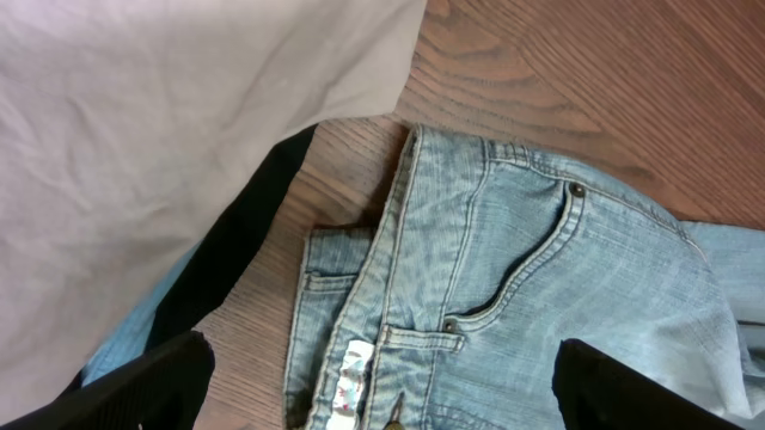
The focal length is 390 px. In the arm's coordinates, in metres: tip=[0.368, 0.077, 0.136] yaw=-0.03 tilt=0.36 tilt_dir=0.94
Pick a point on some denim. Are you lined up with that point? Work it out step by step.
Denim: at (521, 256)
Spot straight below the gripper: (333, 238)
Offset right in the picture: about 0.108 m
Offset up in the picture: about -0.011 m
Picture right, in the arm's axes = (cos(yaw), sin(yaw)) = (cos(-0.03), sin(-0.03)) = (1.000, -0.030)
Picture up, in the arm's axes = (-sin(yaw), cos(yaw)) = (0.030, 1.000)
Move = offset right * picture right + offset up * picture up = 0.108 * (1.000, -0.030) + (-0.011) * (0.030, 1.000) = (0.108, -0.014) m
Goal = tip + move = (0.368, 0.077) + (0.108, -0.014) = (0.476, 0.063) m
Distance to move = sqrt(0.108^2 + (-0.014)^2) = 0.109 m
Lined up (within 0.02 m)? 0.109 >= 0.02, so no
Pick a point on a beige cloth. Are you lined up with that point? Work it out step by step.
Beige cloth: at (158, 90)
Spot straight below the gripper: (333, 238)
Offset right in the picture: about -0.078 m
Offset up in the picture: about 0.075 m
Picture right, in the arm's axes = (cos(yaw), sin(yaw)) = (cos(-0.03), sin(-0.03)) = (1.000, -0.030)
Picture up, in the arm's axes = (-sin(yaw), cos(yaw)) = (0.030, 1.000)
Move = offset right * picture right + offset up * picture up = -0.078 * (1.000, -0.030) + 0.075 * (0.030, 1.000) = (-0.076, 0.077) m
Goal = tip + move = (0.368, 0.077) + (-0.076, 0.077) = (0.292, 0.154) m
Distance to move = sqrt((-0.076)^2 + 0.077^2) = 0.108 m
Lined up (within 0.02 m)? 0.108 >= 0.02, so no
